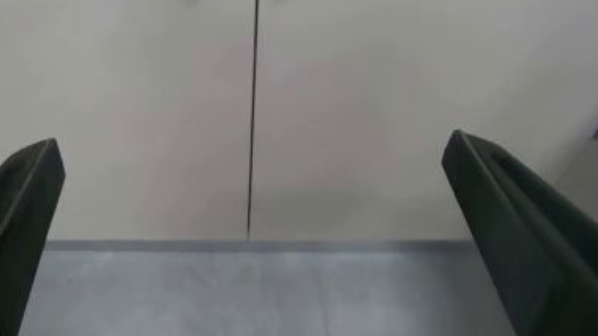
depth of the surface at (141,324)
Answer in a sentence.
Looking through the camera, the surface at (141,324) is about 73.7 cm away.
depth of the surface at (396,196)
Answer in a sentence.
Looking through the camera, the surface at (396,196) is about 71.2 cm away.
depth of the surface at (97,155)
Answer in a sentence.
Looking through the camera, the surface at (97,155) is about 57.9 cm away.
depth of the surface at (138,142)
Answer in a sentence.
Looking through the camera, the surface at (138,142) is about 57.4 cm away.
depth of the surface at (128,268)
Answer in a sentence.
Looking through the camera, the surface at (128,268) is about 79.0 cm away.
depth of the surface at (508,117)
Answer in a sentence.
Looking through the camera, the surface at (508,117) is about 62.5 cm away.
